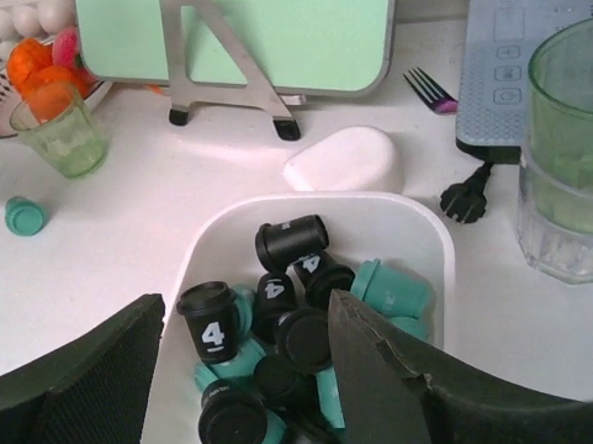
Which way should the end effector shift to line up with the white rectangular plastic storage basket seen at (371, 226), left or right?

Right

Which way should the end effector shift to line up with the fork seen at (432, 94), left or right?

Right

Camera distance of the fork seen at (432, 94)?

42.0 cm

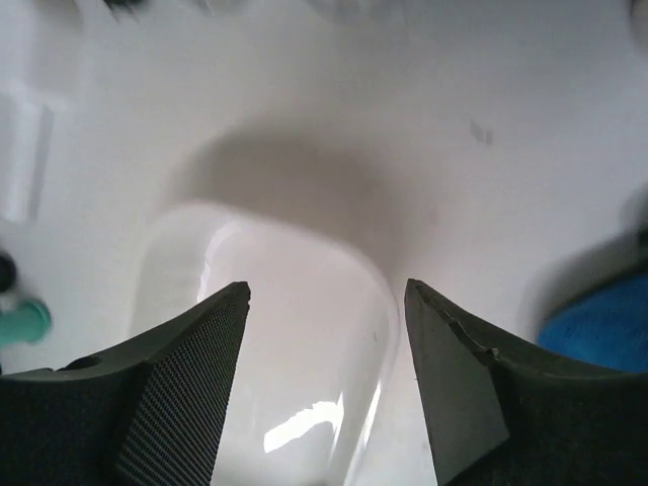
Which way should the end effector shift to line up with the blue cloth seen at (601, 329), left or right?

Right

Camera distance of the blue cloth?

20.3 cm

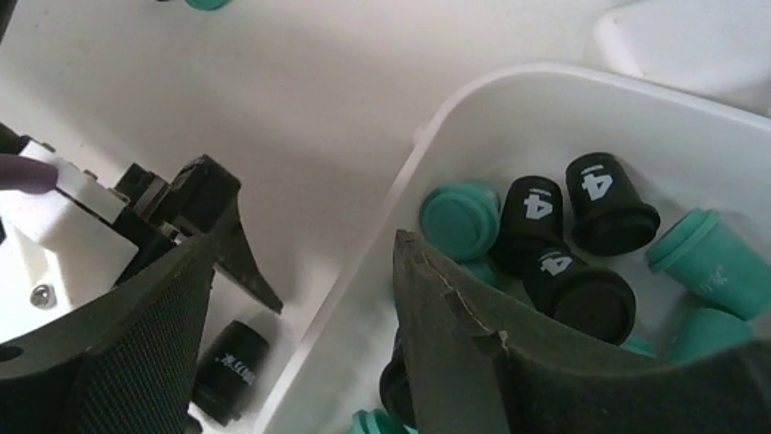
Which way should the end effector shift to line up with the white rectangular plastic storage basket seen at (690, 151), left or right?

Right

Camera distance of the white rectangular plastic storage basket?

24.5 cm

